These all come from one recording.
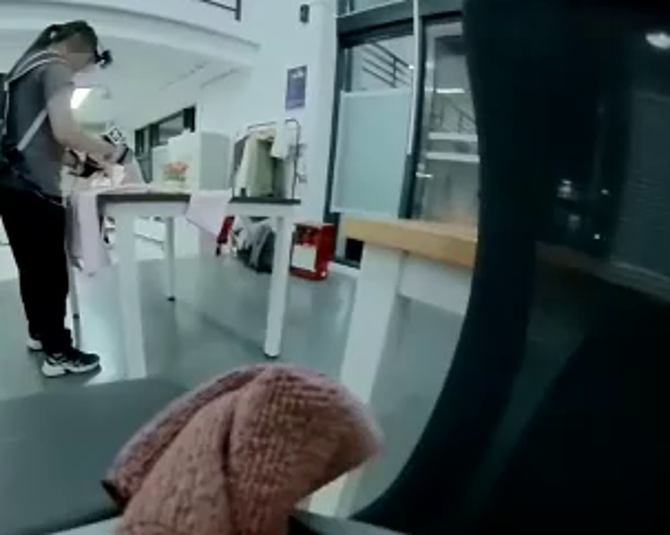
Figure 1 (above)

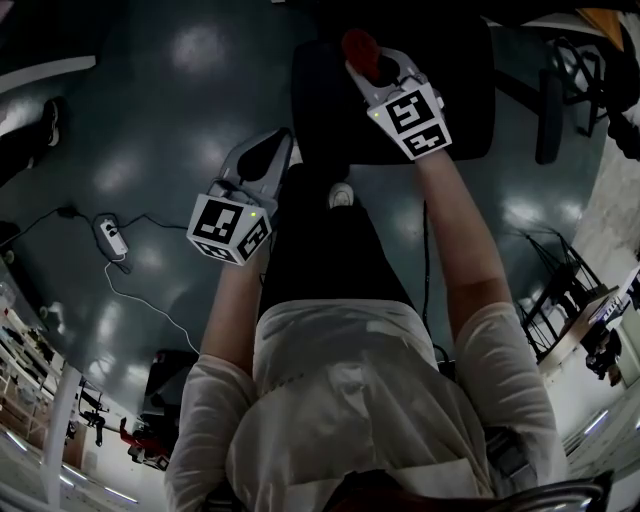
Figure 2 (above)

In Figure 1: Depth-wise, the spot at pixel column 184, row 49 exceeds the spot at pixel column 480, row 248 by 2.93 meters.
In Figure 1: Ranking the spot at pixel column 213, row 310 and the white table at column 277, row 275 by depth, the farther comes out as the spot at pixel column 213, row 310.
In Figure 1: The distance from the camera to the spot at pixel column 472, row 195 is 2.88 meters.
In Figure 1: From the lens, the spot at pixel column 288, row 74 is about 3.48 meters away.
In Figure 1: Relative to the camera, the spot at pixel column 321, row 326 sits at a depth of 2.08 meters.
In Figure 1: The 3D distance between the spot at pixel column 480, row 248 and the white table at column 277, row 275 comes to 1.29 meters.
